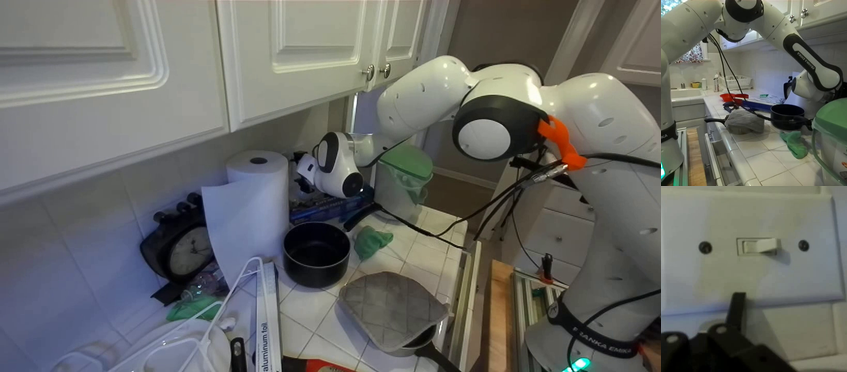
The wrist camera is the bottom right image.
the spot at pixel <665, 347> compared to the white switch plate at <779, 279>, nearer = spot at pixel <665, 347>
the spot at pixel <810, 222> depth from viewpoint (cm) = 18.5
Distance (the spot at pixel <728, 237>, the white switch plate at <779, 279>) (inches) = 1.5
